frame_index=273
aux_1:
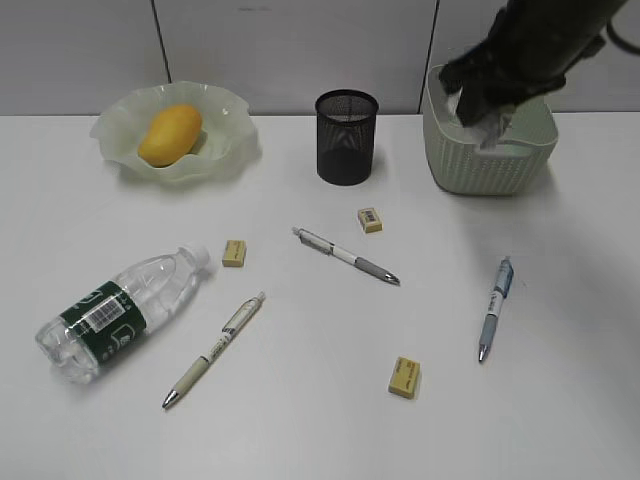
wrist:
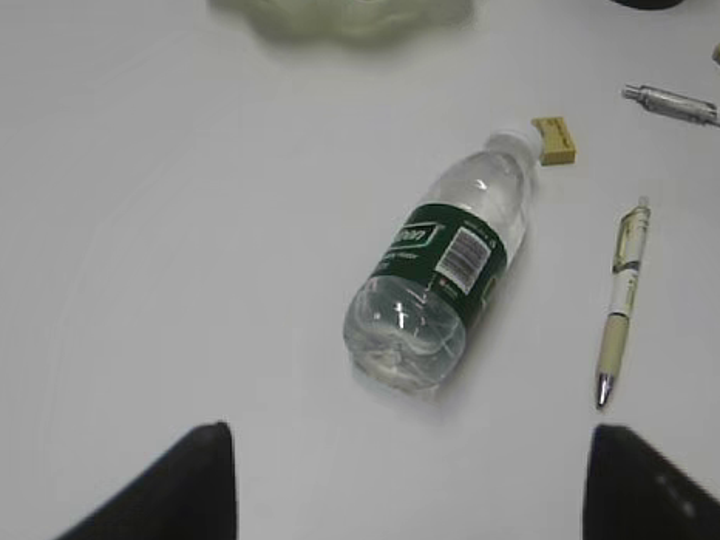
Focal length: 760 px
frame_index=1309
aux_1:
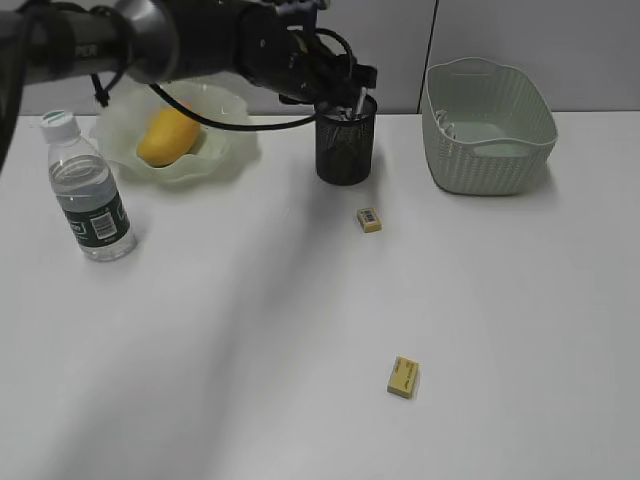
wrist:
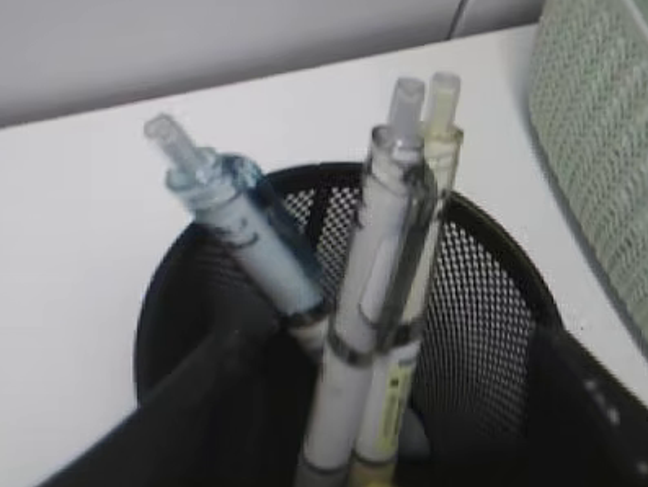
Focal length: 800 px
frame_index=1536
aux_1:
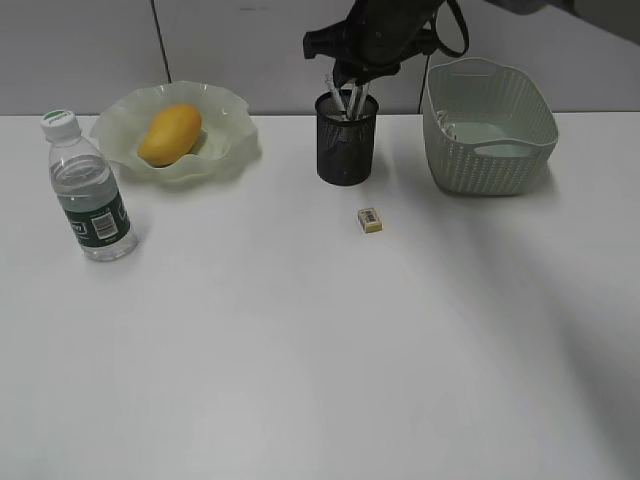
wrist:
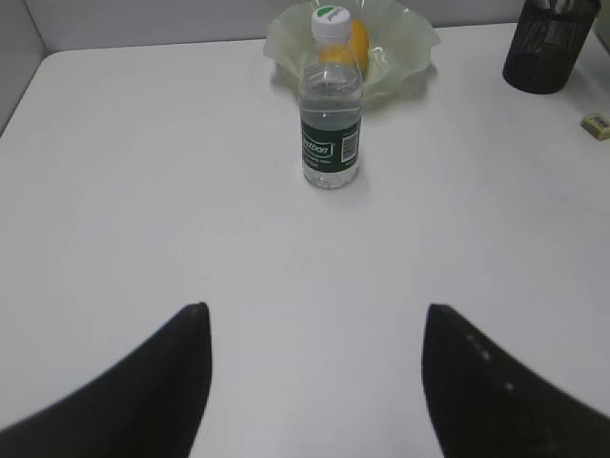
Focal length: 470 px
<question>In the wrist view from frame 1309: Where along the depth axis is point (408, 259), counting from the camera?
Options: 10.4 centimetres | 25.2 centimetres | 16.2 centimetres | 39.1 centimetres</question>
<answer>16.2 centimetres</answer>
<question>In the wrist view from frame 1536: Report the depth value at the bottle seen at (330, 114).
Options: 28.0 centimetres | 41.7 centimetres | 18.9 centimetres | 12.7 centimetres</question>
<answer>41.7 centimetres</answer>
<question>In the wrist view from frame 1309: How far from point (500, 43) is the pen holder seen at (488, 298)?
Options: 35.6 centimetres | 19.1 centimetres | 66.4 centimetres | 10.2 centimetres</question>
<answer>19.1 centimetres</answer>
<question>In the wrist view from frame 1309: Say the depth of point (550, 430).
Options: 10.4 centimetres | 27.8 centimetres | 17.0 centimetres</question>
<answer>10.4 centimetres</answer>
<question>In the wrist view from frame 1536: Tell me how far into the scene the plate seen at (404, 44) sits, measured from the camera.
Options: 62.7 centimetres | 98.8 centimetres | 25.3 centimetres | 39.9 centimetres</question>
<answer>62.7 centimetres</answer>
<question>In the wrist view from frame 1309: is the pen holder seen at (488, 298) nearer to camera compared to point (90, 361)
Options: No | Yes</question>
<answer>Yes</answer>
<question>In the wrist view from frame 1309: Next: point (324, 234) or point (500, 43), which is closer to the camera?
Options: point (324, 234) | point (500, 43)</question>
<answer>point (324, 234)</answer>
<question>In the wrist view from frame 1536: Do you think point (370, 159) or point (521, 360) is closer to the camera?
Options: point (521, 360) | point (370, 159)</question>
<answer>point (521, 360)</answer>
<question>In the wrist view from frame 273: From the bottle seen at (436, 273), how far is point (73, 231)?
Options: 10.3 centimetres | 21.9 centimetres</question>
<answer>21.9 centimetres</answer>
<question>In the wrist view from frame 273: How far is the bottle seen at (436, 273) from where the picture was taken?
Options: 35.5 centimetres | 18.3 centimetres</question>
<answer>35.5 centimetres</answer>
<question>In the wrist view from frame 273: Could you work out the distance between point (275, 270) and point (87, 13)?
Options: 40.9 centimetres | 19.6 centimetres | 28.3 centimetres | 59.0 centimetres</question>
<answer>28.3 centimetres</answer>
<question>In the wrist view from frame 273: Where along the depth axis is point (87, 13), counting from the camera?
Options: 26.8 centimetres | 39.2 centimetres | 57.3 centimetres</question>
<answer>57.3 centimetres</answer>
